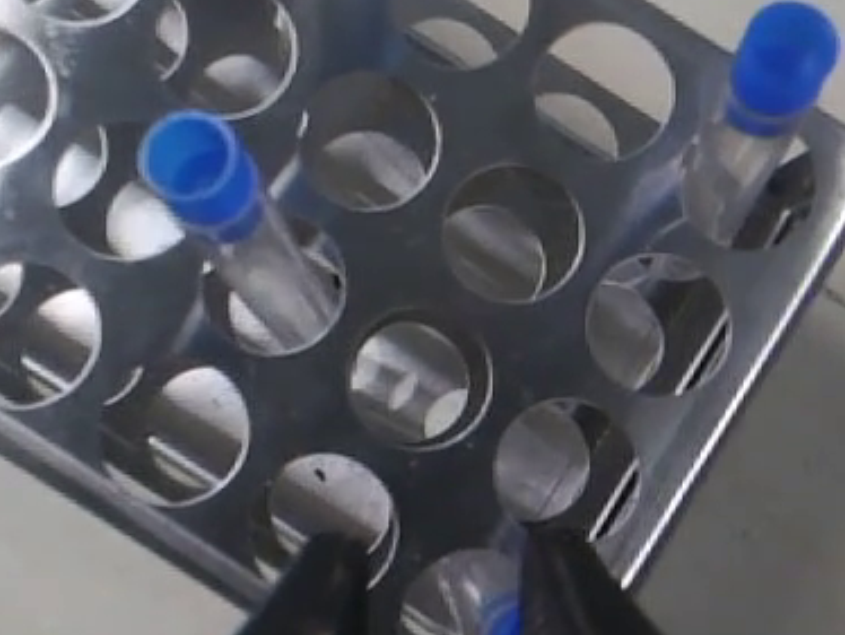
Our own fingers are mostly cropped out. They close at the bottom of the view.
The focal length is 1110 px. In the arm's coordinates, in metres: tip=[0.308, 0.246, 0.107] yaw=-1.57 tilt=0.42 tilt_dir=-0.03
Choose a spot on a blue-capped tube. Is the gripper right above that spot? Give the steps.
Blue-capped tube: pixel (785, 62)
Going straight down, the gripper lands at: (440, 552)
Offset right in the picture ≈ 0.039 m
Offset up in the picture ≈ 0.063 m
Picture right, in the arm's axes = (cos(yaw), sin(yaw)) = (cos(-1.57), sin(-1.57)) = (0.001, -1.000)
Picture up, in the arm's axes = (-sin(yaw), cos(yaw)) = (1.000, 0.001)
Move = offset right × picture right + offset up × picture up = 0.039 × (0.001, -1.000) + 0.063 × (1.000, 0.001) = (0.063, -0.039) m
Target = tip + move = (0.308, 0.246) + (0.063, -0.039) = (0.371, 0.207) m
Distance to move = √(0.063² + (-0.039)²) = 0.074 m
Lined up (within 0.02 m)? 0.074 ≥ 0.02, so no
